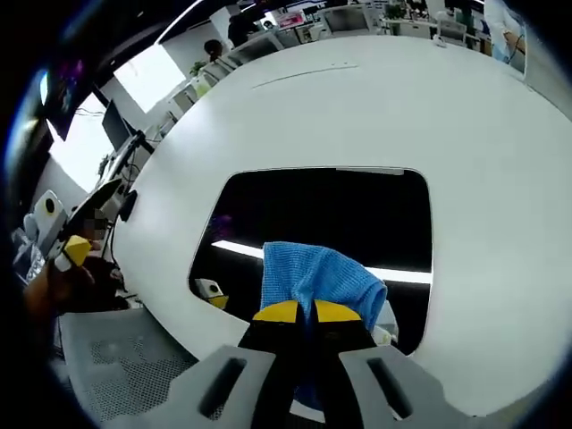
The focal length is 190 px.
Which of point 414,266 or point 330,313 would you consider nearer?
point 330,313

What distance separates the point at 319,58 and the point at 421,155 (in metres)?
0.509

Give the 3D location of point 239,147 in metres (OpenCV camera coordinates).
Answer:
(-0.088, -0.114, 0.276)

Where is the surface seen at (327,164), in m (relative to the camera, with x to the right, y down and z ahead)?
(0.034, -0.057, 0.192)

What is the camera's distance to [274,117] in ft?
0.941

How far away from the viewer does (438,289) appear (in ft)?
0.334

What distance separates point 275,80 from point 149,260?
0.512 m

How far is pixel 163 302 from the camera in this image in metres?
0.188

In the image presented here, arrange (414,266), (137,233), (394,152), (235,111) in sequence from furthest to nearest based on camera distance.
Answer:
(235,111), (137,233), (394,152), (414,266)

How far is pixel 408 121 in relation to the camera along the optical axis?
0.184 metres

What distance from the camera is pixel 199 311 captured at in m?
0.162

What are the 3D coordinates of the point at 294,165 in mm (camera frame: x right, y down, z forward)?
(-1, -60, 209)

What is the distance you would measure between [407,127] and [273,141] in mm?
179

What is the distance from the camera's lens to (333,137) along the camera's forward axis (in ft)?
0.690

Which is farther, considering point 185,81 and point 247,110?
point 185,81

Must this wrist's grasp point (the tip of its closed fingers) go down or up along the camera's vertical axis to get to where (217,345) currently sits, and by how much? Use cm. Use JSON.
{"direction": "down", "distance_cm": 6.5}

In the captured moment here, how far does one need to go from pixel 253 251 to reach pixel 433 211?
6.53 inches

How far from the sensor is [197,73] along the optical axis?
299.8 centimetres

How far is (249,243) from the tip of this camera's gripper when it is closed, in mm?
80

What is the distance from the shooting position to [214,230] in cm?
20.5

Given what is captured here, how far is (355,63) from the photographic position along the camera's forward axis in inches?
12.82

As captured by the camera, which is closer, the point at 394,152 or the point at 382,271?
the point at 382,271

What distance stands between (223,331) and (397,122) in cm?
30.0

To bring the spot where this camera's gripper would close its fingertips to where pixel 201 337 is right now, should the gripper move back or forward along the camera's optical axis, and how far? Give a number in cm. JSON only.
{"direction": "forward", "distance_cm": 2.0}

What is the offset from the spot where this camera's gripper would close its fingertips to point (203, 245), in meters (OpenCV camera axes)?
(-0.118, -0.024, 0.072)

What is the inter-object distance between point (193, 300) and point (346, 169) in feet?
0.703

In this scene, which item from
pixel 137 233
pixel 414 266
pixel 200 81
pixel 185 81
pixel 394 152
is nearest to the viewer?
pixel 414 266
